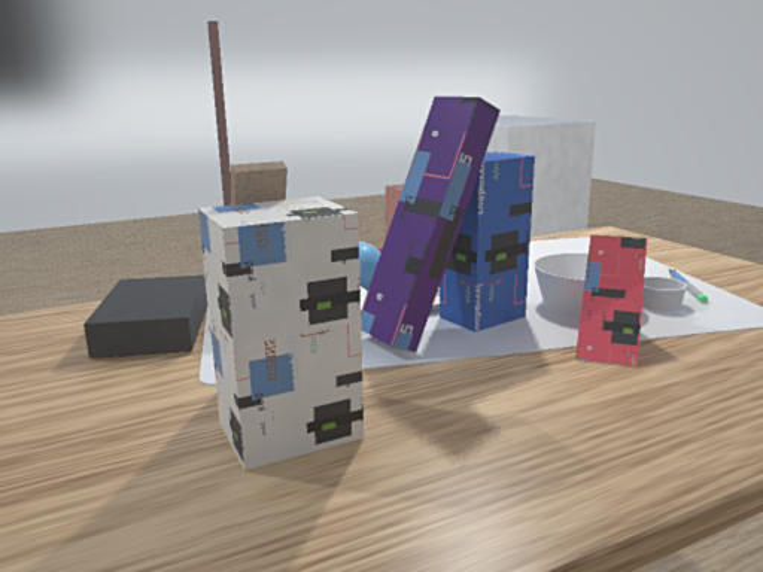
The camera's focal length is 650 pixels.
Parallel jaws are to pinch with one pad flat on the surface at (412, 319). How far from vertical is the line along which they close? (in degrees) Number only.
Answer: 89
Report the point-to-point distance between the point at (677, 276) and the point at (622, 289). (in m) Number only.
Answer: 0.260
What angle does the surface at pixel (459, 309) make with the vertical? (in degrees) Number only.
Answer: 0
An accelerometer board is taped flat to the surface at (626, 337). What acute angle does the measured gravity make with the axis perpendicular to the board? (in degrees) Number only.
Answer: 46
